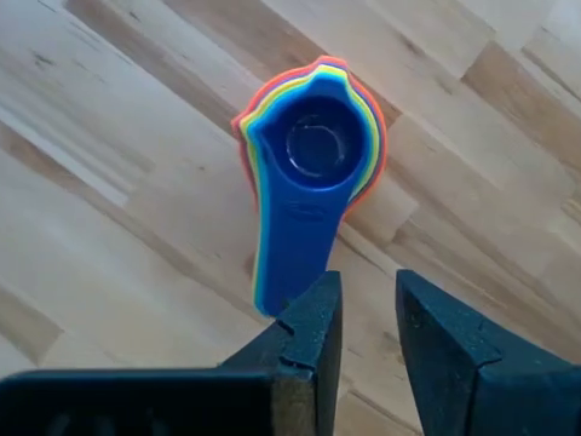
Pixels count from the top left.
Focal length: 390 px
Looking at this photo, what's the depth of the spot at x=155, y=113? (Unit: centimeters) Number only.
28.6
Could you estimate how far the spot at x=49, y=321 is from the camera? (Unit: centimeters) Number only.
29.8
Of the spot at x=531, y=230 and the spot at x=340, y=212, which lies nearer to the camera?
spot at x=340, y=212
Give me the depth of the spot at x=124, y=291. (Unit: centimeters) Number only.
29.3
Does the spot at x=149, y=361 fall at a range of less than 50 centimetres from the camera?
yes
